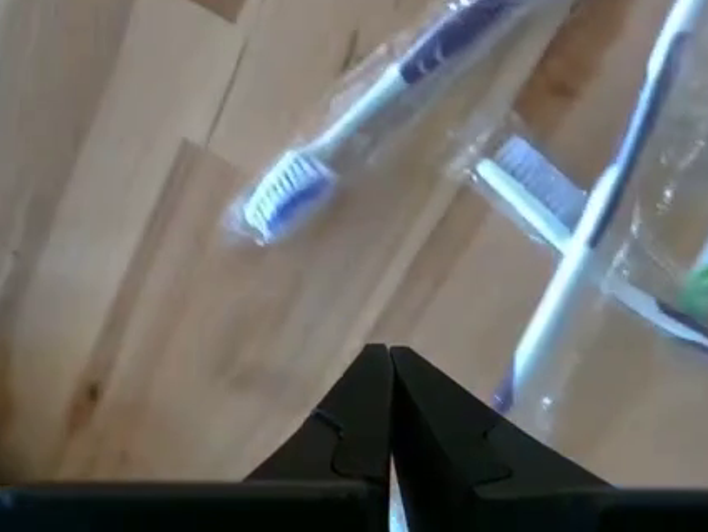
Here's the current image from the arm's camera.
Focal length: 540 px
In the actual world, point (27, 426) is how far from point (214, 142)? (Unit: inches) No need to be exact. Leave out the unit. 6
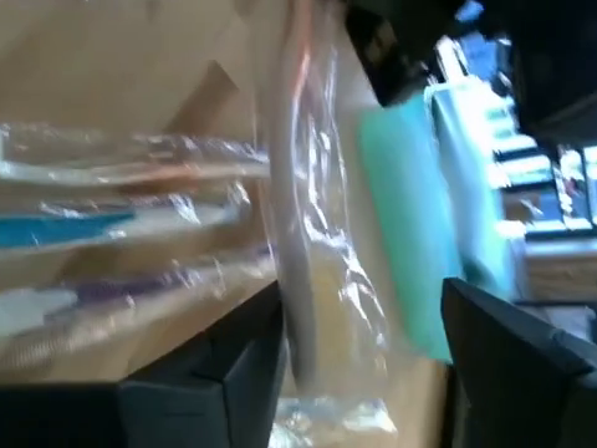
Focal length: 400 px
In the actual world, point (582, 212) is how far from point (39, 325)? (Unit: inches) No need to be exact. Leave out the unit. 203
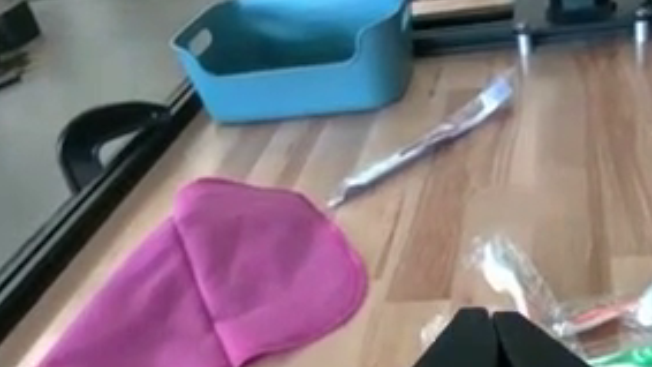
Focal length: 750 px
In the actual world, point (35, 141) is how far from point (284, 19)? (Unit: inches) No need to be exact. Leave out the unit. 119
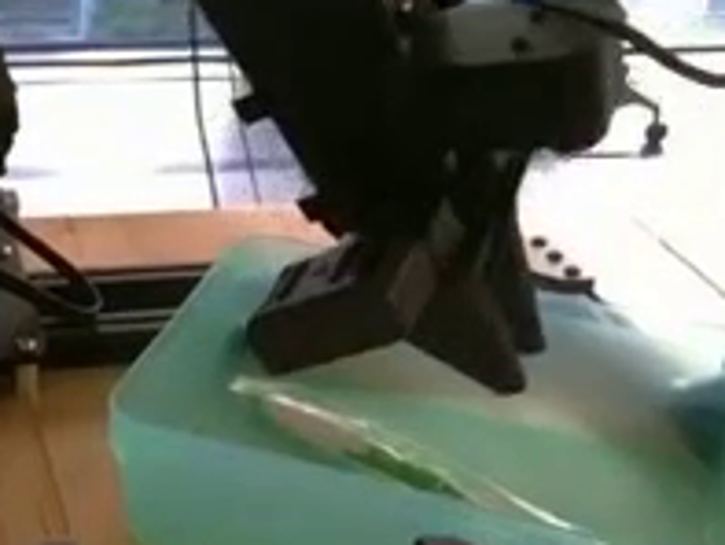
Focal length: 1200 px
In the actual world, point (502, 528) is how far from point (458, 296)? (Unit: inches) No need to be exact. Leave out the unit. 3
